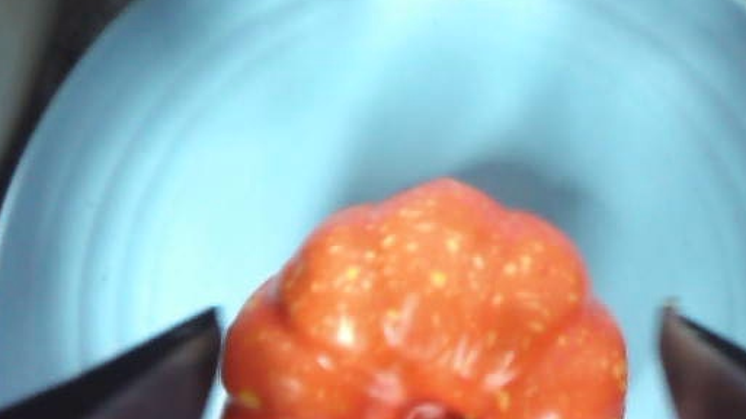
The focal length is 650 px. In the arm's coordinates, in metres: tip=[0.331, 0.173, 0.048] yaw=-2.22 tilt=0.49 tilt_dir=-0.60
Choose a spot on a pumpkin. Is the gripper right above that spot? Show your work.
Pumpkin: at (431, 374)
Going straight down, the gripper lands at: (441, 324)
Gap right in the picture ≈ -0.001 m
Gap up in the picture ≈ -0.007 m
Picture right, in the arm's axes = (cos(yaw), sin(yaw)) = (cos(-2.22), sin(-2.22)) = (-0.605, -0.797)
Picture up, in the arm's axes = (-sin(yaw), cos(yaw)) = (0.797, -0.605)
Move = gap right * picture right + gap up * picture up = -0.001 * (-0.605, -0.797) + (-0.007) * (0.797, -0.605) = (-0.005, 0.005) m
New position = tip + move = (0.331, 0.173) + (-0.005, 0.005) = (0.326, 0.178) m
Length of the move = sqrt((-0.005)^2 + 0.005^2) = 0.007 m
Lined up (within 0.02 m)? 0.007 < 0.02, so yes
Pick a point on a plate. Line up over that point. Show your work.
Plate: at (431, 40)
Going straight down, the gripper lands at: (441, 324)
Gap right in the picture ≈ -0.004 m
Gap up in the picture ≈ 0.071 m
Picture right, in the arm's axes = (cos(yaw), sin(yaw)) = (cos(-2.22), sin(-2.22)) = (-0.605, -0.797)
Picture up, in the arm's axes = (-sin(yaw), cos(yaw)) = (0.797, -0.605)
Move = gap right * picture right + gap up * picture up = -0.004 * (-0.605, -0.797) + 0.071 * (0.797, -0.605) = (0.059, -0.040) m
New position = tip + move = (0.331, 0.173) + (0.059, -0.040) = (0.390, 0.133) m
Length of the move = sqrt(0.059^2 + (-0.040)^2) = 0.071 m
Lined up before moving (within 0.02 m)? 0.071 >= 0.02, so no
